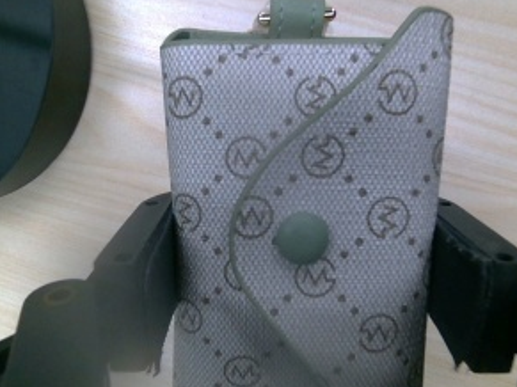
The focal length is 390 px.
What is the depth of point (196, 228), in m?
0.071
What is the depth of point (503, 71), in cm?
16.7
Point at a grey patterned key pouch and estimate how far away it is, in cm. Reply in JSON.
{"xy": [304, 112], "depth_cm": 6.5}
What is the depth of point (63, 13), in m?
0.153
